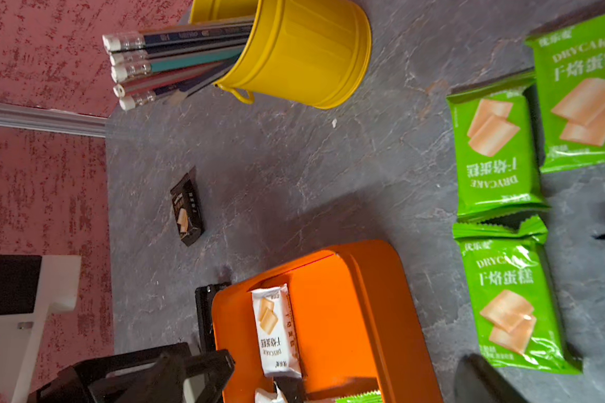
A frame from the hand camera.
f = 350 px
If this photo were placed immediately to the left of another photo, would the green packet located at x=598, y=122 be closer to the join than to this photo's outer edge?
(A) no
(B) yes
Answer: B
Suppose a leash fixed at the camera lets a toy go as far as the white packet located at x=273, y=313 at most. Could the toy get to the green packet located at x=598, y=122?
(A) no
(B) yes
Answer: B
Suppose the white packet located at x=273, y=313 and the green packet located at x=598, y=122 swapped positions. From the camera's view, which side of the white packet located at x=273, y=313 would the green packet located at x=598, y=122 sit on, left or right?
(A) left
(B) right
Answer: A
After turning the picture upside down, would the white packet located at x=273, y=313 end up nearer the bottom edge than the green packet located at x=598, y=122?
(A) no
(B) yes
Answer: A
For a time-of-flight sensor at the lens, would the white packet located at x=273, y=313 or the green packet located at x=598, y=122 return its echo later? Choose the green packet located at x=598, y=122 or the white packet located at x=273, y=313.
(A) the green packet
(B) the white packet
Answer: B
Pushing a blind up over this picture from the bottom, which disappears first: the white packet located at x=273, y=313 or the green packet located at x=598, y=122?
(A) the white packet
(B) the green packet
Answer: A
